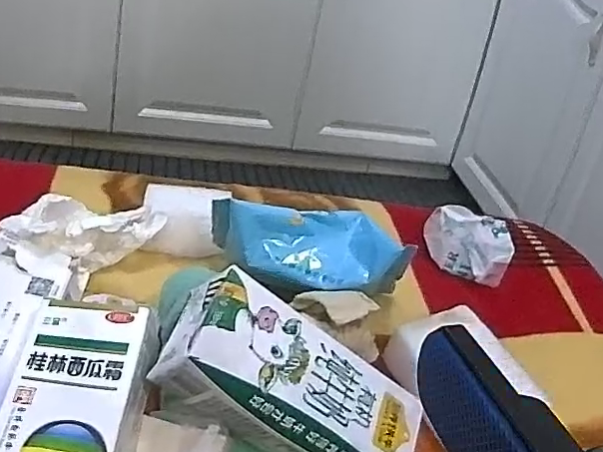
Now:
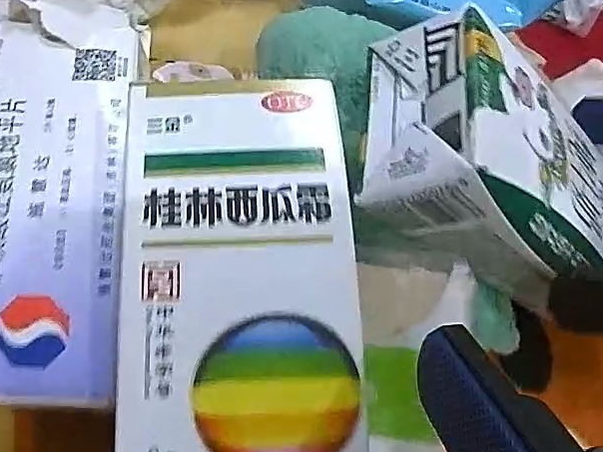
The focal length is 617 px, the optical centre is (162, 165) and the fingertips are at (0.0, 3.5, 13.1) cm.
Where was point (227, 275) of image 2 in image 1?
[57, 398]
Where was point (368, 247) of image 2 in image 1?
[166, 411]
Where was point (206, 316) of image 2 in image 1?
[40, 415]
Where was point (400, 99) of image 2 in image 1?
[188, 322]
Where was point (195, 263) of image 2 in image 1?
[43, 390]
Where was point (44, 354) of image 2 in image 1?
out of view
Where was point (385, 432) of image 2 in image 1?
out of view
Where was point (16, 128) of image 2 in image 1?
out of view
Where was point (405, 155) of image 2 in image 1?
[170, 351]
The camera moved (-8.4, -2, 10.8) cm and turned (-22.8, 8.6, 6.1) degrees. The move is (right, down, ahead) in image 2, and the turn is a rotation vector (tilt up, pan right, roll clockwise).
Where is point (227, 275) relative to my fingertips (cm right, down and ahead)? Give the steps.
Match in image 1: (57, 398)
Lens distortion: large, but it has little effect on this depth
With the camera's turn undone = (57, 398) rotated by (22.8, -8.6, -6.1) degrees = (-20, 160)
Parallax in x = -20 - 227 = -247 px
Pixels from centre = -20 - 162 = -182 px
Depth = (focal length * move right - pixels from centre * move ahead) / parallax = (617 * (-8.4) - (-182) * 10.8) / (-247) = (-5182.8 - (-1965.6)) / (-247) = -3217.2 / (-247) = 13.0 cm
Right of the camera = (x - centre x) * depth / focal length = (227 - 162) * 13.0 / 617 = 1.4 cm
Down from the camera = (y - centre y) * depth / focal length = (275 - 165) * 13.0 / 617 = 2.3 cm
Offset = (right, down, depth) - fingertips = (1.4, 2.3, 13.0) - (0.0, 3.5, 13.1) = (1.4, -1.2, -0.1) cm
Between the fingers? maybe
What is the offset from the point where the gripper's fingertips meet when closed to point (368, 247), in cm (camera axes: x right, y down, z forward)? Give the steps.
Match in image 1: (166, 411)
Lens distortion: large, but it has little effect on this depth
With the camera's turn undone = (166, 411) rotated by (22.8, -8.6, -6.1) degrees = (87, 158)
Parallax in x = 87 - 368 = -281 px
Pixels from centre = 87 - 162 = -75 px
Depth = (focal length * move right - pixels from centre * move ahead) / parallax = (617 * (-8.4) - (-75) * 10.8) / (-281) = (-5182.8 - (-810)) / (-281) = -4372.8 / (-281) = 15.6 cm
Right of the camera: about 5.5 cm
Down from the camera: about 2.2 cm
Offset = (right, down, depth) - fingertips = (5.5, 2.2, 15.6) - (0.0, 3.5, 13.1) = (5.5, -1.3, 2.5) cm
Between the fingers? no
